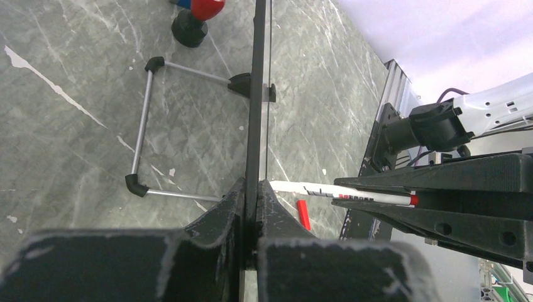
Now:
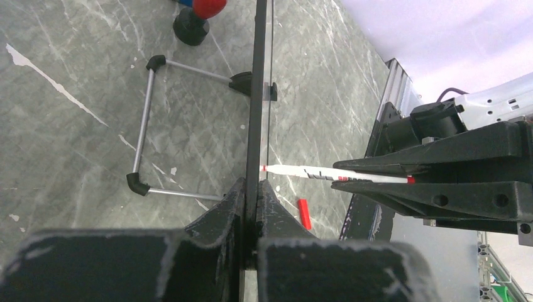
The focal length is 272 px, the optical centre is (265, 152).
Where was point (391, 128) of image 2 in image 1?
[391, 129]
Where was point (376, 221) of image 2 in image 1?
[375, 222]
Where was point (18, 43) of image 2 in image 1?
[17, 45]
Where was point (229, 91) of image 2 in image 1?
[228, 92]
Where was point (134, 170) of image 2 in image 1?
[132, 171]
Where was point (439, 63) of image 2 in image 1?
[438, 64]
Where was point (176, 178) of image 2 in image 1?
[175, 179]
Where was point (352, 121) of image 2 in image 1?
[351, 122]
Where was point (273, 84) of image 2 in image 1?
[272, 85]
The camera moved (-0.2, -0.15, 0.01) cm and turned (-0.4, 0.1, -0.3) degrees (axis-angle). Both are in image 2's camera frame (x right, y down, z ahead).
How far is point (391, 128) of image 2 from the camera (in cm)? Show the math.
Same point in image 1: (391, 129)
Lens distortion: small
With the camera's turn undone = (391, 129) rotated by (0.4, -0.1, 0.3) degrees = (391, 128)
Shift in x = 391 - 391 = 0 px, too small to triangulate
Estimated depth ≈ 55.9 cm
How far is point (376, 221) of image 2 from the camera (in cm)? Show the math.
Same point in image 1: (375, 222)
Lens distortion: small
With the camera's turn undone = (375, 222) rotated by (0.4, -0.1, 0.3) degrees = (374, 221)
Shift in x = 374 - 376 = -2 px, too small to triangulate
Estimated depth ≈ 47.7 cm
